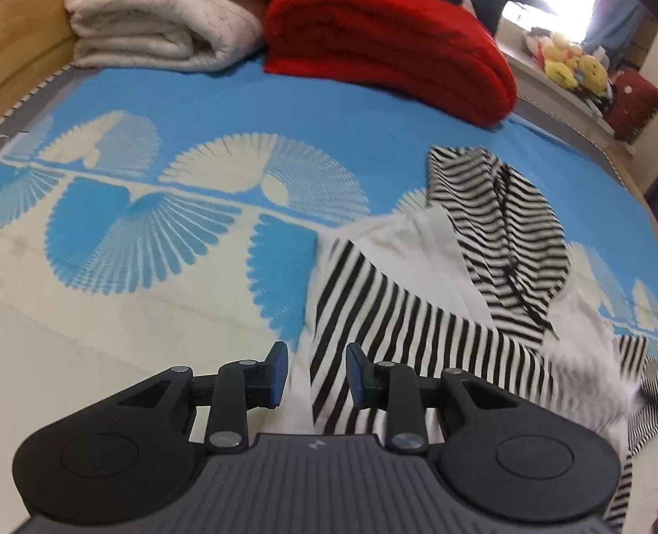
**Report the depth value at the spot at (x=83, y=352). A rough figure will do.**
~24cm.

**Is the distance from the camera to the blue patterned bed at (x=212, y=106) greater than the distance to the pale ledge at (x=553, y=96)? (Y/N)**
N.

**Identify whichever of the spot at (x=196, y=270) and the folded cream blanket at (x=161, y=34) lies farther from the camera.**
The folded cream blanket at (x=161, y=34).

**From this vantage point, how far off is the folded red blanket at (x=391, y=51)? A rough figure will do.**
~56cm.

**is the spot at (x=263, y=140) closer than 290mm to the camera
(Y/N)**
N.

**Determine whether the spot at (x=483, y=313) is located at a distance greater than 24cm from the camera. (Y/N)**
Y.

